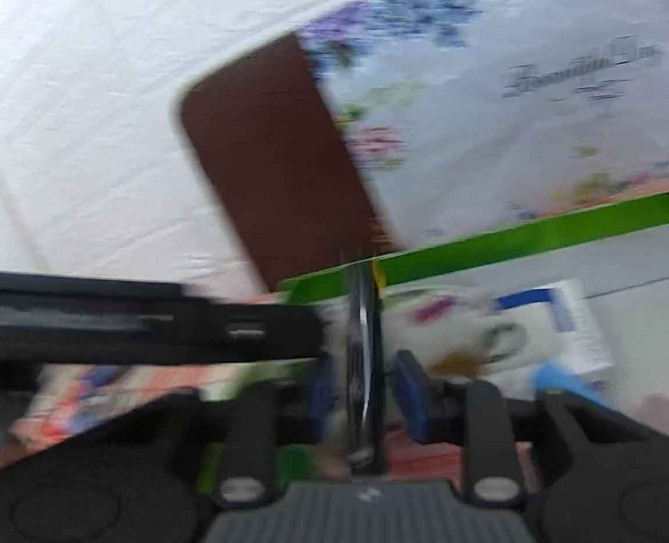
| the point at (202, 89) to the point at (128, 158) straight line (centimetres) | 13.6 |
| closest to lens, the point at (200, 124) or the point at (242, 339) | point at (242, 339) |
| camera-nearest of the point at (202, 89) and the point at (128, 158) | point at (202, 89) |
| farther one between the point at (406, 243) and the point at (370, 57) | point at (406, 243) |
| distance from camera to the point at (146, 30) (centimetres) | 38.1 |
